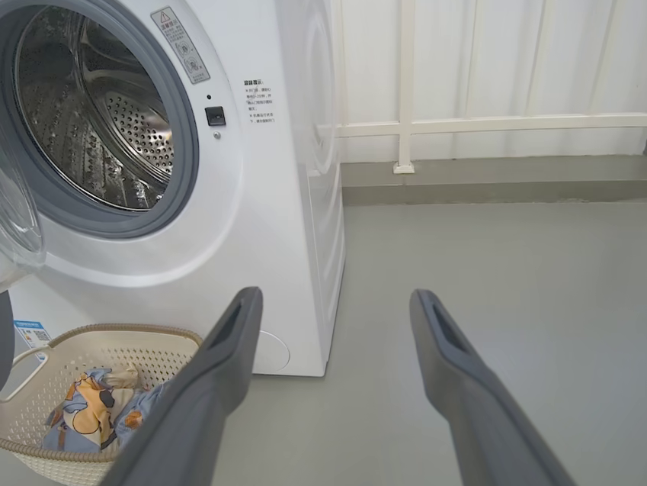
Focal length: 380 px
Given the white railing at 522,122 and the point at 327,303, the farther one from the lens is the white railing at 522,122.
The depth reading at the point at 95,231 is 56 cm.
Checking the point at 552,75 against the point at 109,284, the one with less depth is the point at 109,284.
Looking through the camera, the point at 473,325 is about 73 cm away.
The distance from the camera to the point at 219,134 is 45 cm.
